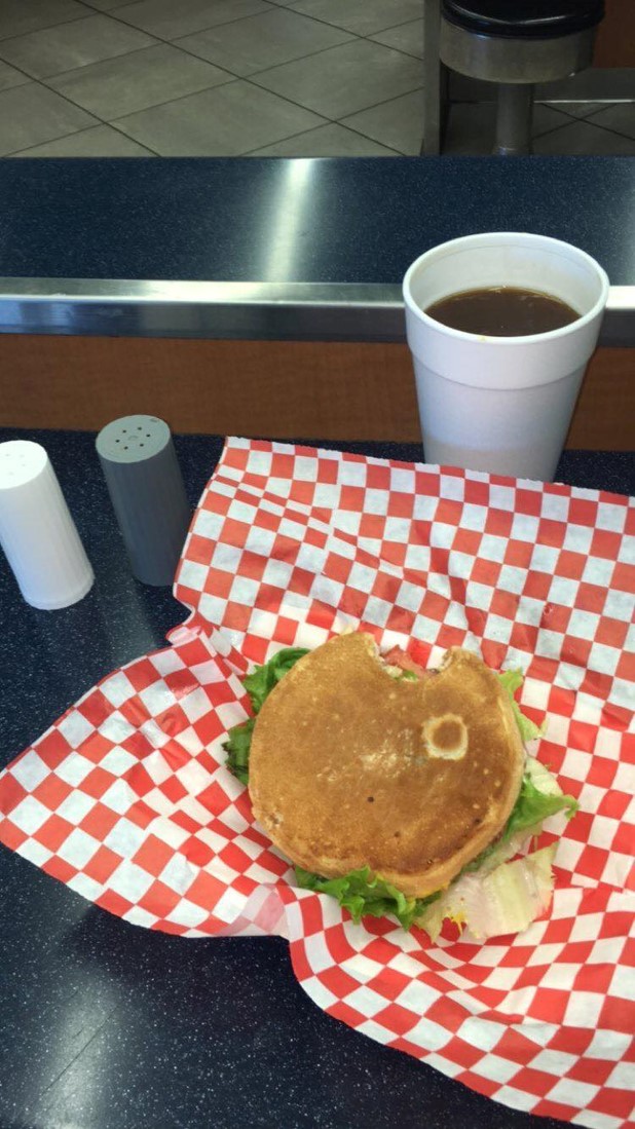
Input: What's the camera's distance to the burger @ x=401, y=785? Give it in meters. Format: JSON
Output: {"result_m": 0.611}
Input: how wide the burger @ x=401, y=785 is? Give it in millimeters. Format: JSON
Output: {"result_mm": 111}
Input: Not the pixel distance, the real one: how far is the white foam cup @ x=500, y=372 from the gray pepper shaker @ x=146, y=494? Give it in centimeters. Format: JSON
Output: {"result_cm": 16.9}
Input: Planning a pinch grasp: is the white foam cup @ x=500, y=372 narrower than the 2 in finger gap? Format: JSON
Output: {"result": false}
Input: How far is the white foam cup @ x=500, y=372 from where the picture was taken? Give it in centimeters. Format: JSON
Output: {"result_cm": 65.0}
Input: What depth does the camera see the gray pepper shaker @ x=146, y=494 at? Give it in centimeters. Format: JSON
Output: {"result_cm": 69.5}
